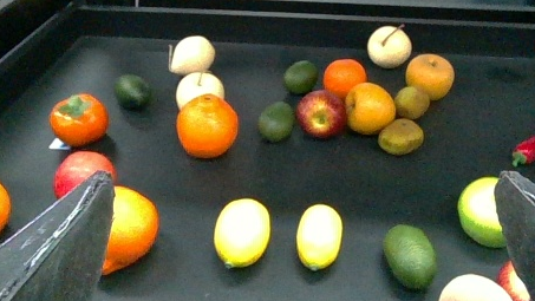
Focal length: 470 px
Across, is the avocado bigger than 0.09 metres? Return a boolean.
False
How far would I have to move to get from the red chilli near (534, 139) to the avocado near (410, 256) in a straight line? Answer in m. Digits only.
0.346
